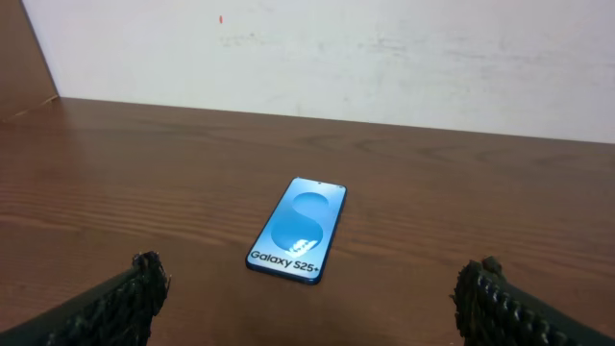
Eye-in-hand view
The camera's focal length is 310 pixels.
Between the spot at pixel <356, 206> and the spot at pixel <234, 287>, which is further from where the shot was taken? The spot at pixel <356, 206>
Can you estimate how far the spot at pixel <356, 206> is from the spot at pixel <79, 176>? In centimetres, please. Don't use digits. Thirty-six centimetres
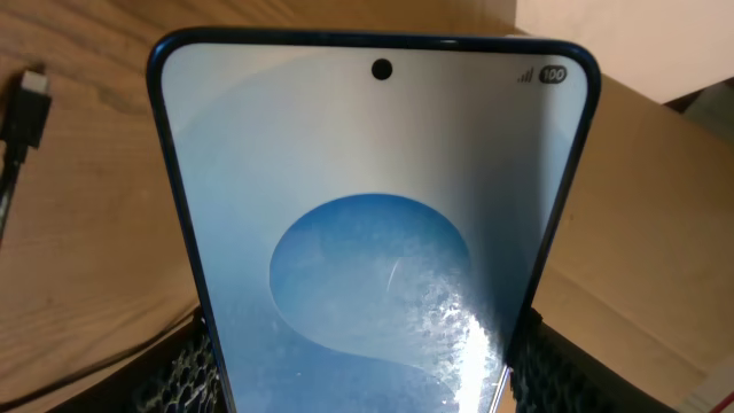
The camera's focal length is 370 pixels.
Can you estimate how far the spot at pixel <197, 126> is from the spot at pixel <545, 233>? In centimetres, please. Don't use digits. Seven centimetres
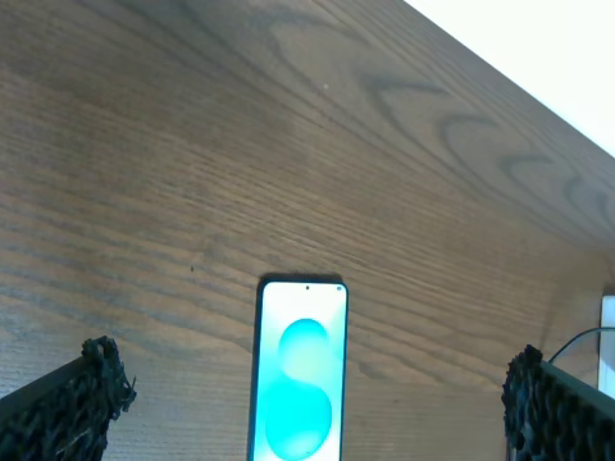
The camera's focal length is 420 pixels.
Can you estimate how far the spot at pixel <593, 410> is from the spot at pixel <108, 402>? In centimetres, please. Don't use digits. Ten centimetres
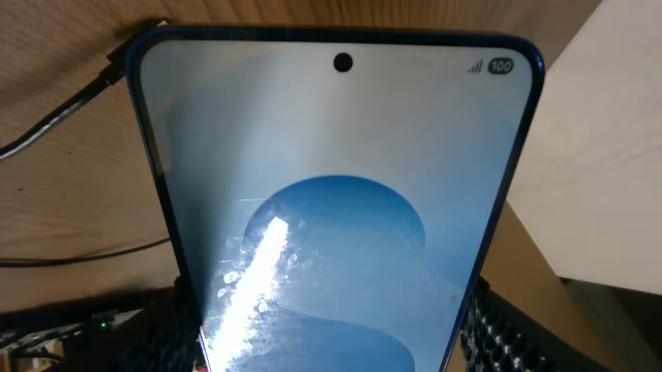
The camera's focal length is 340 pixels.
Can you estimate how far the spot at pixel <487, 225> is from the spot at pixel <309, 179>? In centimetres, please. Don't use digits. Four centimetres
